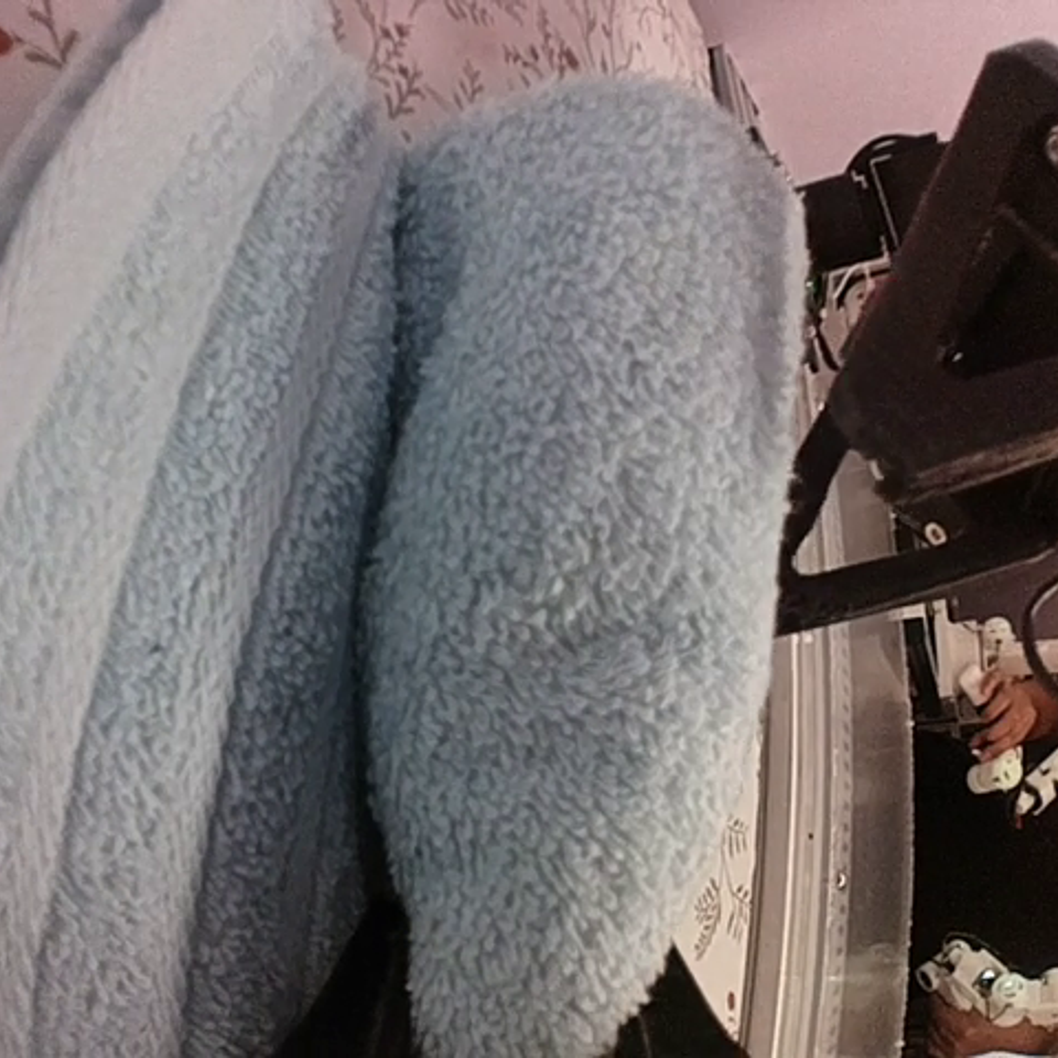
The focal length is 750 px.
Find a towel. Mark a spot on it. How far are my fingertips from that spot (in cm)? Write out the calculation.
Where the fingertips would meet: at (509, 898), depth ≈ 9.4 cm
Towel: at (605, 247), depth ≈ 7.7 cm
Forward = object depth − fingertip depth = 7.7 − 9.4 = -1.7 cm
Right of the fingertips ≈ 1.0 cm
Down from the fingertips ≈ -8.1 cm
Total distance = √(forward² + right² + down²) = √((-1.7)² + 1.0² + (-8.1)²) = 8.3 cm
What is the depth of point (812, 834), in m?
0.295
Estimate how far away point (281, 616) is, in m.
0.077
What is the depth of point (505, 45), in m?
0.183
